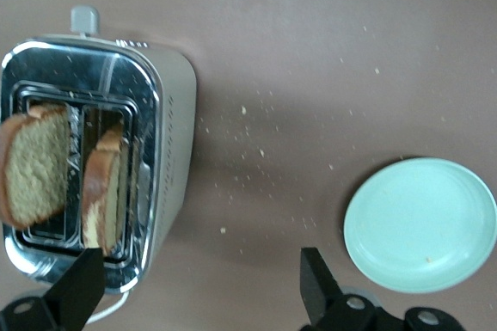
If I wanted my jaws lined up with the toaster at 145,107, how far would I slide sideways?
5.7 cm to the left
In the wrist cam, what up/down offset separates the end effector's pointing axis from the toaster at 145,107?
6.9 cm up
After a 20 cm push forward along its pointing axis, is the end effector still shy of the toaster at 145,107?
no
